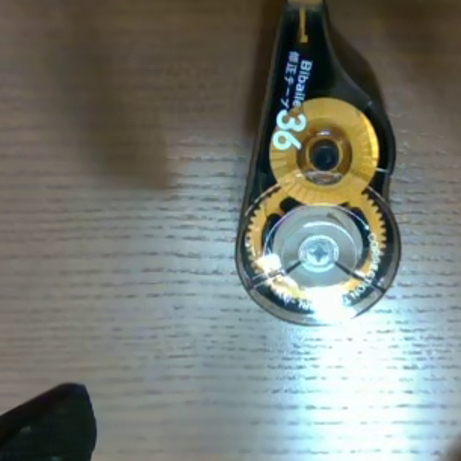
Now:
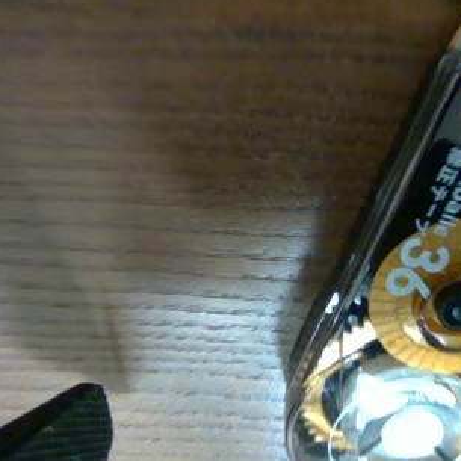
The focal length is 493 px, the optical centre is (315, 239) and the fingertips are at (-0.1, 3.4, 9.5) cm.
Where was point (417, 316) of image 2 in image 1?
[300, 166]
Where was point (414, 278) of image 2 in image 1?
[289, 137]
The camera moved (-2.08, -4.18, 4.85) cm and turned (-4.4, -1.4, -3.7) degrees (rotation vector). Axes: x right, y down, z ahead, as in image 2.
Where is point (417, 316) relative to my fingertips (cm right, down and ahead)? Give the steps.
In image 1: (300, 166)
Lens distortion: small
Without the rotation = (300, 166) rotated by (4.4, 1.4, 3.7) degrees = (318, 126)
Shift in y = 126 - 316 = -190 px
Pixels from centre = 126 - 239 = -113 px
Depth = (focal length * move down - pixels from centre * move ahead) / shift = (493 * (-4.18) - (-113) * 4.85) / (-190) = (-2060.74 - (-548.05)) / (-190) = -1512.69 / (-190) = 8.0 cm
Right of the camera = (x - centre x) * depth / focal length = (417 - 315) * 8.0 / 493 = 1.7 cm
Down from the camera = (y - centre y) * depth / focal length = (316 - 239) * 8.0 / 493 = 1.2 cm
From the fingertips = (right, down, depth) - fingertips = (1.7, 1.2, 8.0) - (-0.1, 3.4, 9.5) = (1.8, -2.2, -1.5) cm
Between the fingers? no
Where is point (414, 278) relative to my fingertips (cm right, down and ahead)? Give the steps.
In image 1: (289, 137)
Lens distortion: small
Without the rotation = (289, 137) rotated by (4.4, 1.4, 3.7) degrees = (309, 96)
Shift in y = 96 - 278 = -182 px
Pixels from centre = 96 - 239 = -143 px
Depth = (focal length * move down - pixels from centre * move ahead) / shift = (493 * (-4.18) - (-143) * 4.85) / (-182) = (-2060.74 - (-693.55)) / (-182) = -1367.19 / (-182) = 7.5 cm
Right of the camera = (x - centre x) * depth / focal length = (414 - 315) * 7.5 / 493 = 1.5 cm
Down from the camera = (y - centre y) * depth / focal length = (278 - 239) * 7.5 / 493 = 0.6 cm
From the fingertips = (right, down, depth) - fingertips = (1.5, 0.6, 7.5) - (-0.1, 3.4, 9.5) = (1.6, -2.8, -2.0) cm
Between the fingers? no
